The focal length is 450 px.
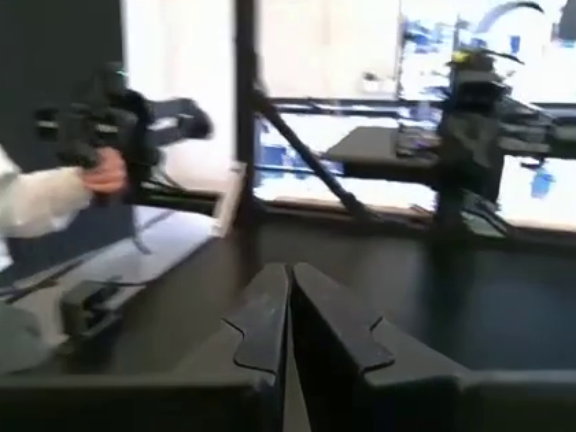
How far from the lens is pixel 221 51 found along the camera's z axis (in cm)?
296.6

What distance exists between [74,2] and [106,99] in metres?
1.99

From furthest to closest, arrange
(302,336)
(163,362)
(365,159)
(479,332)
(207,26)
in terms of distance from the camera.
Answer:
(207,26)
(365,159)
(479,332)
(163,362)
(302,336)

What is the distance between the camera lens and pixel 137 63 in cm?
285.0

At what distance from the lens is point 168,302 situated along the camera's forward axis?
0.54 meters

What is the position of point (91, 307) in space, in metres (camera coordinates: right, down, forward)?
(-0.204, 0.095, 0.447)

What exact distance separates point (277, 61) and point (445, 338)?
124.57 inches

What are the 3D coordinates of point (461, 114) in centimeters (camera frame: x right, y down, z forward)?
(22.0, -13.0, 58.5)

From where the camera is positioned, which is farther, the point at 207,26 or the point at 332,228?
the point at 207,26

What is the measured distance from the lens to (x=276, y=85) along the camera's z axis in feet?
11.21

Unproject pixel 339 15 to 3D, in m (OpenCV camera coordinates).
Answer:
(0.359, -1.420, 3.156)

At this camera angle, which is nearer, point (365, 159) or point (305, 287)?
point (305, 287)

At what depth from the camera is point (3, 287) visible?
2.24 m

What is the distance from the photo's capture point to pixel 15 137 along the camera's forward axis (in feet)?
7.11

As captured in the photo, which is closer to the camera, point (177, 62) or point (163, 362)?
point (163, 362)

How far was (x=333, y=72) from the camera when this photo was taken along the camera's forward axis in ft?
10.77

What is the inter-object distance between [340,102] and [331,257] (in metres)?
2.80

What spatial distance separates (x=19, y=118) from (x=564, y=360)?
245.7cm

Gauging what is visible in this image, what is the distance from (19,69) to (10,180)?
1815mm

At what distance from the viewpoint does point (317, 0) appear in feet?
10.37

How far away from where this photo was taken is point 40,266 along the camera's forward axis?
244.9cm

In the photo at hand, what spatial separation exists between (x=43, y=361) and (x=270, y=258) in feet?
1.13

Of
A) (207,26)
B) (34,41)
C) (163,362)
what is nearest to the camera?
(163,362)
